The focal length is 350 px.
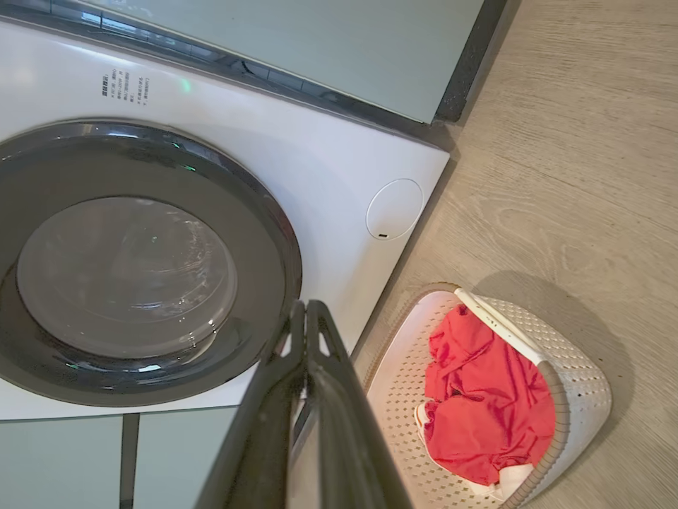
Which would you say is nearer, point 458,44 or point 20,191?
point 20,191

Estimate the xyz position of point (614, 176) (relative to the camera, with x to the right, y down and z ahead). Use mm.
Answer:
(314, -90, 423)

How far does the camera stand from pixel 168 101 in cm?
38.3

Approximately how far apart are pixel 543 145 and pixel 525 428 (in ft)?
1.191

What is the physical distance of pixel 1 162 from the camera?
31.8 centimetres

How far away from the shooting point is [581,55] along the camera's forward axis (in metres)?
0.466

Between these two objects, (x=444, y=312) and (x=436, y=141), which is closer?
(x=444, y=312)

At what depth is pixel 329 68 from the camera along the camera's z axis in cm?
45.5

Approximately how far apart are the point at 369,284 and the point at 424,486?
0.329m

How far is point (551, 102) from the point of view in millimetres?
494

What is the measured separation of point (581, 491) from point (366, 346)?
0.435 meters

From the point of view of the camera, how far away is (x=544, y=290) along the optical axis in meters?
0.474

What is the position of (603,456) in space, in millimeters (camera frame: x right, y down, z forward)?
(285, 218, 394)

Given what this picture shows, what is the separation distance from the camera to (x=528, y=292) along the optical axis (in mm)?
492

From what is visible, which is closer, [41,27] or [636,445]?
[41,27]

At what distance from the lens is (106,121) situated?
1.105 ft

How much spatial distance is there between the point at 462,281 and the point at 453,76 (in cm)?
31.7

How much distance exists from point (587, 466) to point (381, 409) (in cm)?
25.4

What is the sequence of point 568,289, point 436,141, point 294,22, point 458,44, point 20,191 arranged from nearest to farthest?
point 20,191 → point 294,22 → point 568,289 → point 458,44 → point 436,141

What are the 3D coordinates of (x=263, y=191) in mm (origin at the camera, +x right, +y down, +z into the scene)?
(-100, -83, 449)

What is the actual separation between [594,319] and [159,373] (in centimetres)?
63.5

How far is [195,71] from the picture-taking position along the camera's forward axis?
0.387 metres

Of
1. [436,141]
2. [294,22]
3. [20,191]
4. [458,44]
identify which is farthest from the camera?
[436,141]
